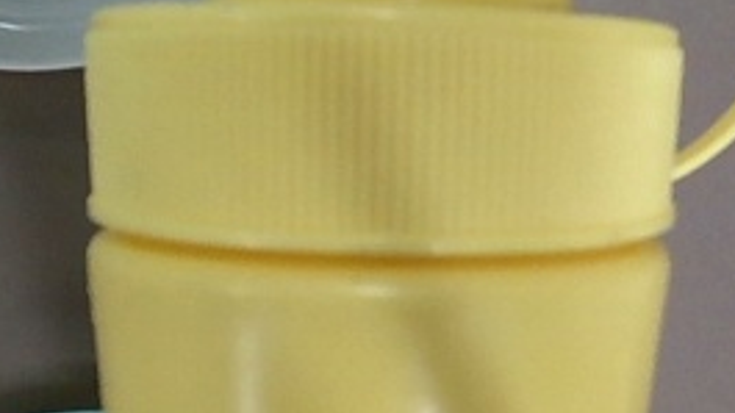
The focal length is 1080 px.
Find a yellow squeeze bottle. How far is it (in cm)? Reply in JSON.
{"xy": [386, 170], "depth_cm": 7.5}
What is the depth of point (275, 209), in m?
0.076
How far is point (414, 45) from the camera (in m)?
0.073
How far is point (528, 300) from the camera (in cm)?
8.1
